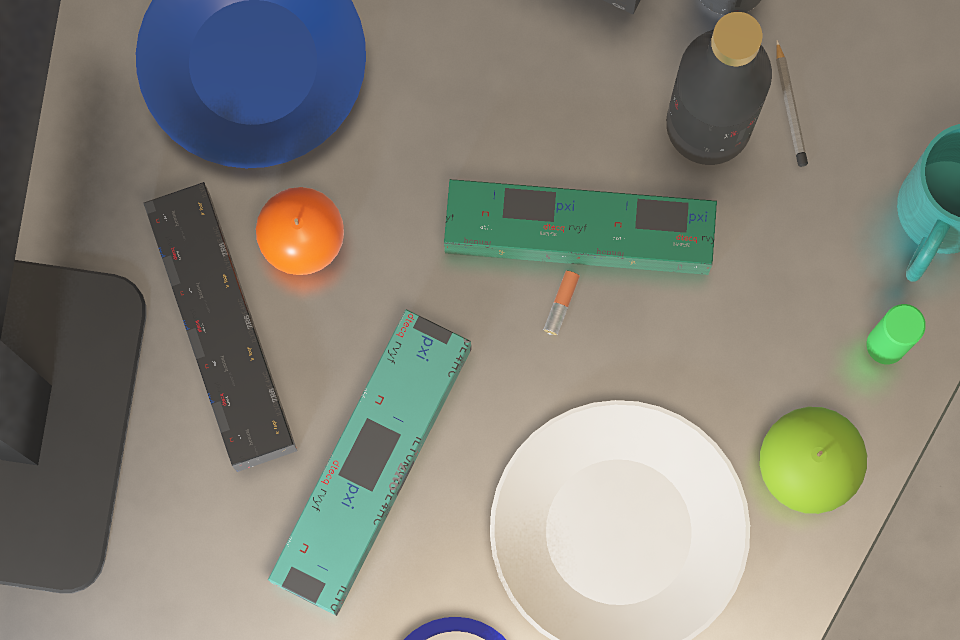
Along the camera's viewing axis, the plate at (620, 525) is 6.2 feet out.
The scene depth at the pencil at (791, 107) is 6.3 feet.
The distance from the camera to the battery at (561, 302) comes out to 6.3 feet.
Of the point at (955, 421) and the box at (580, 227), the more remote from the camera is the point at (955, 421).
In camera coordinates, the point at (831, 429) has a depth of 6.0 feet.
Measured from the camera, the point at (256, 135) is 6.3 feet away.
